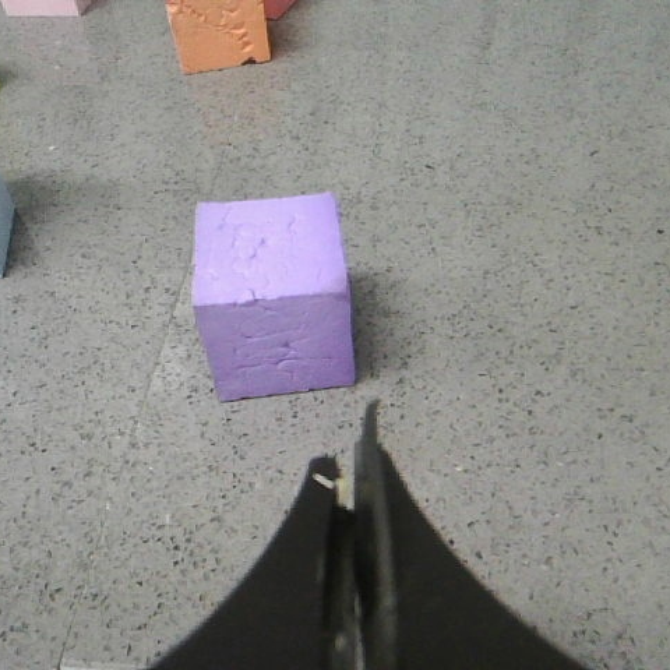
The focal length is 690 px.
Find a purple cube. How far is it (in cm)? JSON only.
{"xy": [270, 286], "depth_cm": 25.4}
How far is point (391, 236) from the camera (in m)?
0.358
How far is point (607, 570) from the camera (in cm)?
23.6
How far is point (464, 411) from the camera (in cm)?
28.2
